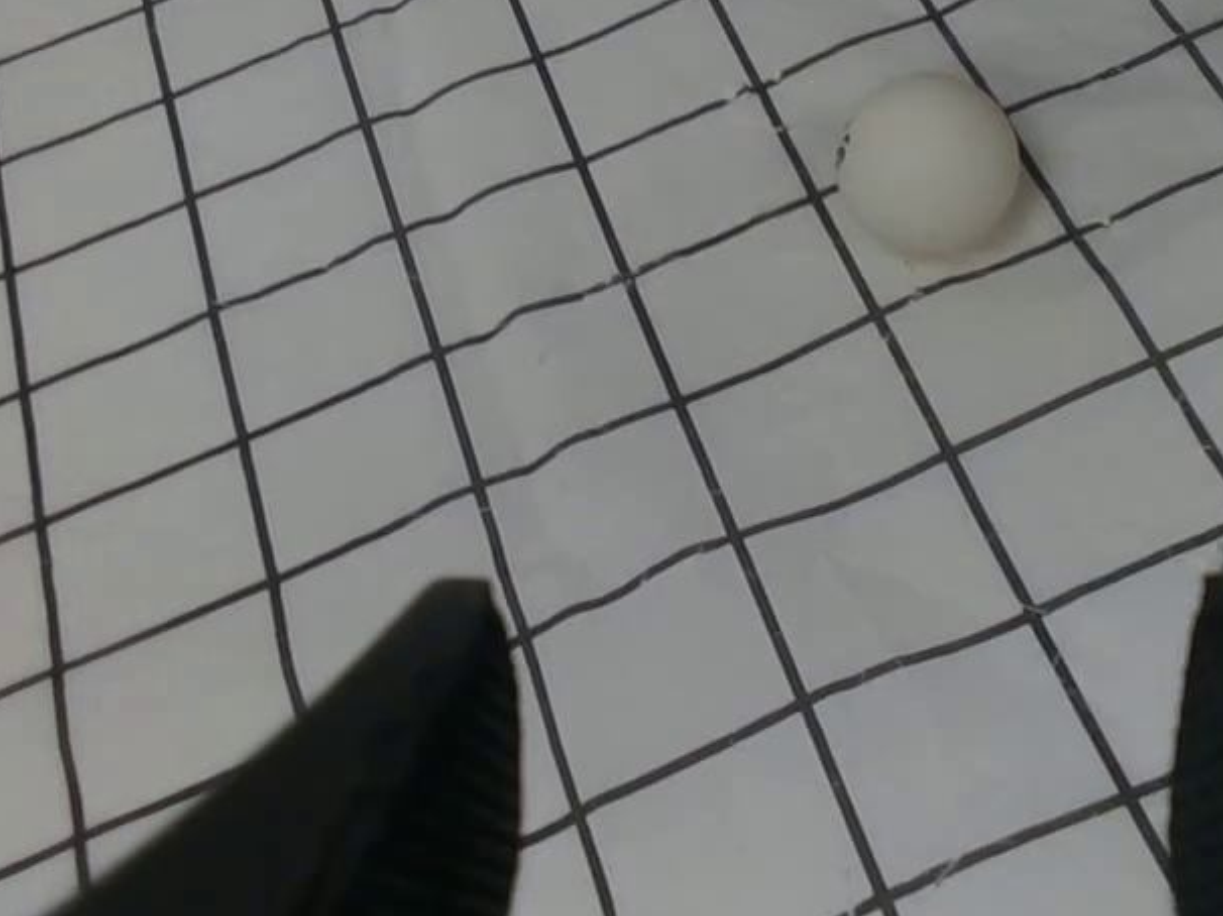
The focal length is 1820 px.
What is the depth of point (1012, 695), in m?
0.345
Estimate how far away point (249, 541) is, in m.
0.396
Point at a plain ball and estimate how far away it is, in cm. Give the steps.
Location: (927, 174)
Endpoints: (866, 101), (993, 228)
Span in the image = √((993 - 866)² + (228 - 101)²) = 180 px
True span ≈ 3.9 cm
Distance from the camera = focal length × true span / span in the image = 1820 × 3.9 / 180 = 39.4 cm
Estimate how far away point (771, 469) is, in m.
0.383
